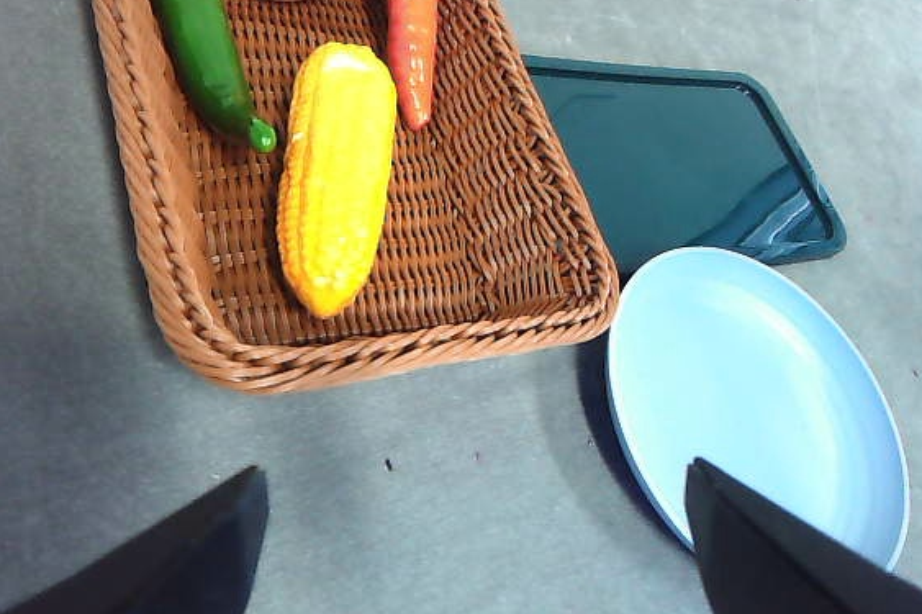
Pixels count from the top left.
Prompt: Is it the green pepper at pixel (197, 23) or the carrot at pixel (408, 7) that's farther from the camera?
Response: the carrot

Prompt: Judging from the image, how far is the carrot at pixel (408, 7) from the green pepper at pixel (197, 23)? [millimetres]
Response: approx. 107 millimetres

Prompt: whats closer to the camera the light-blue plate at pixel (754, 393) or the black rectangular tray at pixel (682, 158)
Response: the light-blue plate

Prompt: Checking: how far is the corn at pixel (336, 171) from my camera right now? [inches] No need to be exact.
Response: approx. 12 inches

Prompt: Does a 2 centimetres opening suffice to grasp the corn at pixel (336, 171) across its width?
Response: no

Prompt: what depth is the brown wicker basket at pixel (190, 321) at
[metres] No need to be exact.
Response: approx. 0.24 metres

